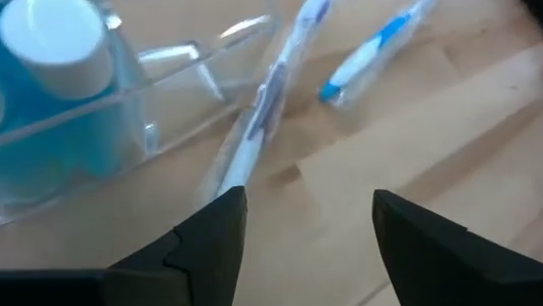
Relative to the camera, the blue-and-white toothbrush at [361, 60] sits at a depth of 22.8 centimeters.
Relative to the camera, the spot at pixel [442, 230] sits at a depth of 7.4 centimeters.
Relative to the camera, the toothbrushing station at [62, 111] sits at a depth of 9.6 centimeters.
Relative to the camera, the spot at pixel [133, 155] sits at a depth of 17.1 centimeters.
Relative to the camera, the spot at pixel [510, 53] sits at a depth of 29.7 centimeters.
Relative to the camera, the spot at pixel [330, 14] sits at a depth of 24.2 centimeters.
